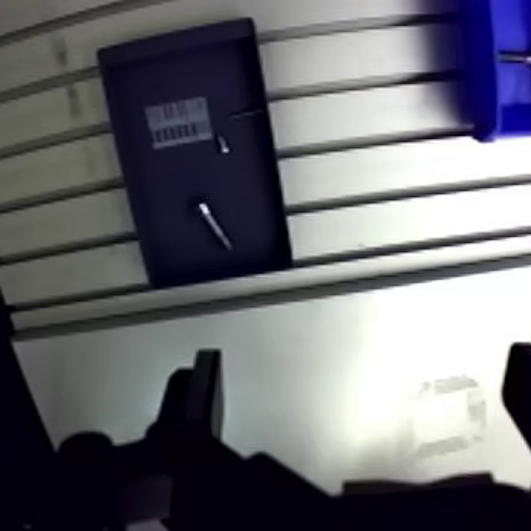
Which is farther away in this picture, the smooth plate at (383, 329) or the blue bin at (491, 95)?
The smooth plate.

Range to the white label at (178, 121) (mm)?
467 millimetres.

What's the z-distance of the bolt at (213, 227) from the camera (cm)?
49.5 centimetres.

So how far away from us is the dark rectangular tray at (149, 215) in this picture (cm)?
50.0 centimetres.

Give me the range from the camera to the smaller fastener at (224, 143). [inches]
18.6 inches.

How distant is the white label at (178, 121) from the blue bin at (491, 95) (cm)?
25.1 centimetres.

